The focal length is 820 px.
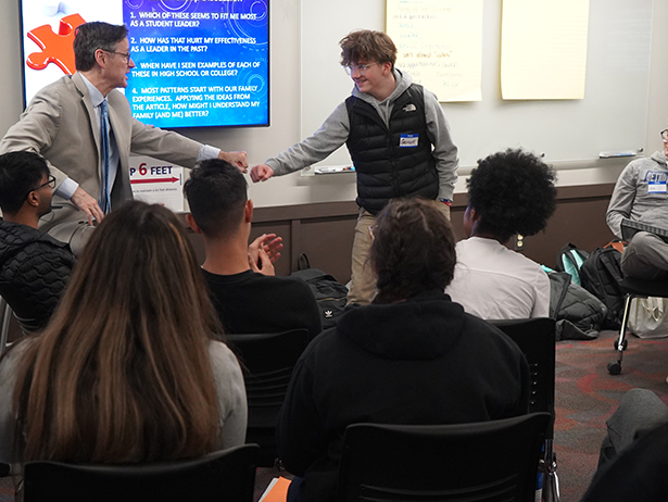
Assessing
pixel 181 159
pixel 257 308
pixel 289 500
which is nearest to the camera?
pixel 289 500

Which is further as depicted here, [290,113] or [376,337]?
[290,113]

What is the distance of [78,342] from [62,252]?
1.49 meters

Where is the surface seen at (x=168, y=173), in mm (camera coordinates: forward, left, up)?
(4645, 939, 442)

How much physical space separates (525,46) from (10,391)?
4.69 m

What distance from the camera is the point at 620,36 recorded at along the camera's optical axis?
19.4 ft

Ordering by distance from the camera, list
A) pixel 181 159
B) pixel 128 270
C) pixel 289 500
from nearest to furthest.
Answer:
1. pixel 128 270
2. pixel 289 500
3. pixel 181 159

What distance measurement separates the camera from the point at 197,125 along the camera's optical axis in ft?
15.2

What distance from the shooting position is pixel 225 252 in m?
2.46

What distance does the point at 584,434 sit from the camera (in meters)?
3.67

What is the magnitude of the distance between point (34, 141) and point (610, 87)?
4.21 metres

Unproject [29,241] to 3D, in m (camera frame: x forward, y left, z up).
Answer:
(2.84, 1.07, 0.03)

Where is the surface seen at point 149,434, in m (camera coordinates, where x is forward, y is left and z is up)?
(1.45, 0.33, -0.33)

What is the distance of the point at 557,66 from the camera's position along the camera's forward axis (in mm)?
5721

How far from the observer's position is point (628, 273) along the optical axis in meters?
4.59

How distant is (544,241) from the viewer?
235 inches

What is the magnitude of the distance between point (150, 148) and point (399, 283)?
2505 mm

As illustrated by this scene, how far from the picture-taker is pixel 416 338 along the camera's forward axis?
5.38ft

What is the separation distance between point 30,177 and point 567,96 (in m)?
4.04

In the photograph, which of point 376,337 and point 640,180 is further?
point 640,180

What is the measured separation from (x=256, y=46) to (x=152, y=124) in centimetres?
74

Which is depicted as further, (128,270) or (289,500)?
(289,500)

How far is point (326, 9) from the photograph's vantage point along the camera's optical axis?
4925 mm
